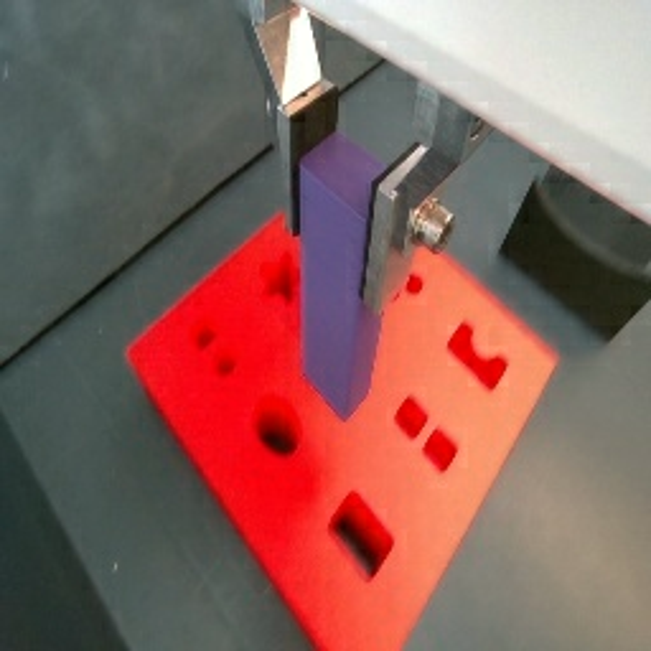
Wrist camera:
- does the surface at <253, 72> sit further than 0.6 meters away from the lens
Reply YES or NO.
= NO
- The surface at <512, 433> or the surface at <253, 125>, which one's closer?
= surface at <512, 433>
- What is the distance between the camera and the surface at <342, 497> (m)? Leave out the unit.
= 0.249
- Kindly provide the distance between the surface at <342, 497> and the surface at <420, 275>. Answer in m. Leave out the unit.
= 0.152
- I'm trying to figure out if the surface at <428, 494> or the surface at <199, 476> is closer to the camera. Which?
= surface at <428, 494>
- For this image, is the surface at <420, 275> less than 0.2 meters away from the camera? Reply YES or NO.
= NO
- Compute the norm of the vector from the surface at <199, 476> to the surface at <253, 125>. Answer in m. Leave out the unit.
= 0.284
